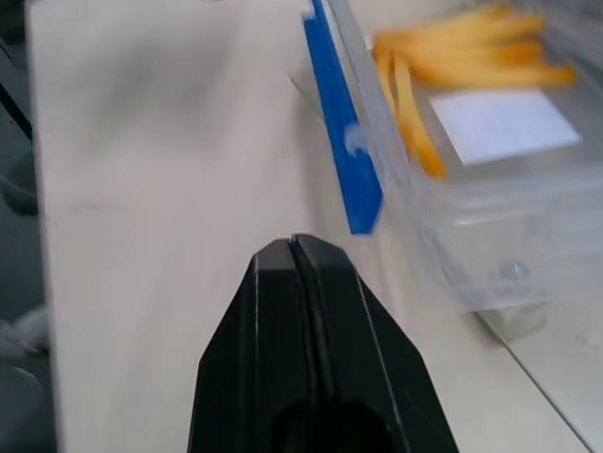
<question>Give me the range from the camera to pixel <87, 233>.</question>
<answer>10.1 inches</answer>
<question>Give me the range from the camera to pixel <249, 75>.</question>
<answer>12.9 inches</answer>
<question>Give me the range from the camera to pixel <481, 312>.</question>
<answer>7.3 inches</answer>
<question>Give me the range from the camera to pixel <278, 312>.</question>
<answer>2.7 inches</answer>
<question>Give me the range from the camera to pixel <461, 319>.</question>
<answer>7.2 inches</answer>
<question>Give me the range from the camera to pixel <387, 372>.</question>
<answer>2.4 inches</answer>
